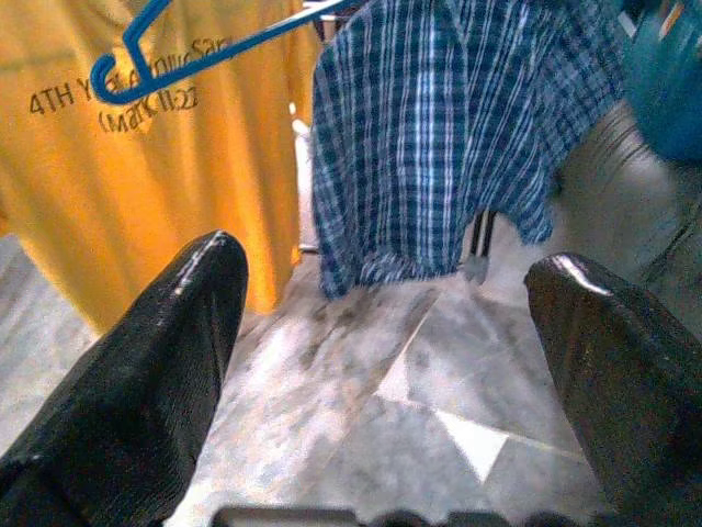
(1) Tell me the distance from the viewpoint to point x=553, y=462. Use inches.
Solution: The camera is 31.9 inches from point x=553, y=462.
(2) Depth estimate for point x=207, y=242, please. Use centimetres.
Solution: It's roughly 9.0 centimetres from the lens.
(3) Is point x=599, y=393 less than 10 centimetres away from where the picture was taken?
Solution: yep
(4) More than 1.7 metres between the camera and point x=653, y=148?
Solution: nope
